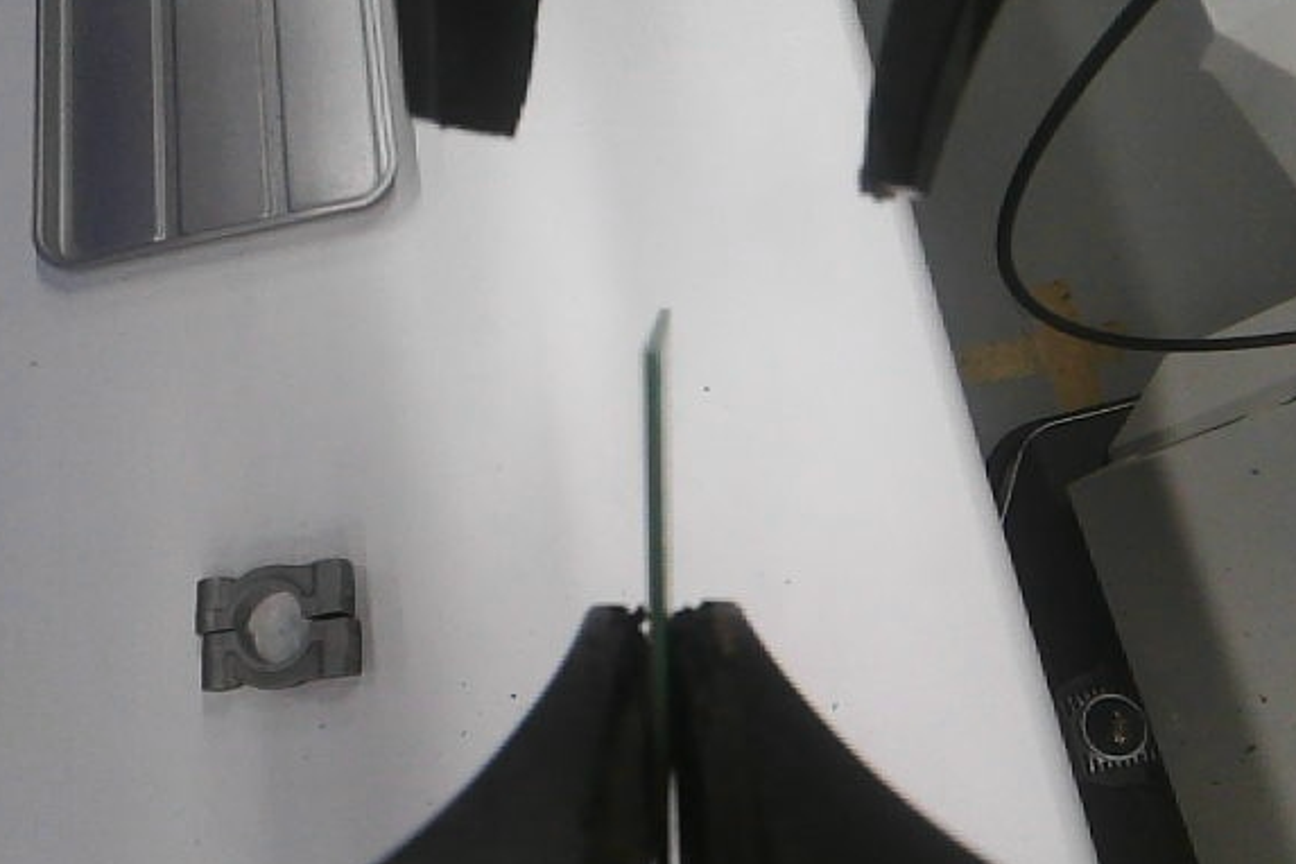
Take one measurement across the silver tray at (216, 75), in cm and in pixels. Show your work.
Real size ≈ 14.5 cm
Opposite edges: (37, 99), (390, 99)
Apparent size = 390 - 37 = 353 px
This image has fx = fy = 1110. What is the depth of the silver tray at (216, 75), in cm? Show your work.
Depth = focal length * real size / apparent size = 1110 * 14.5 / 353 = 45.6 cm
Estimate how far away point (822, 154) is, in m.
0.404
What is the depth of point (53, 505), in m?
0.405
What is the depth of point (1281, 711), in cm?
68.5
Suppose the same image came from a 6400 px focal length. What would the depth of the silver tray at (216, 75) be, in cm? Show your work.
Depth = focal length * real size / apparent size = 6400 * 14.5 / 353 = 262.9 cm
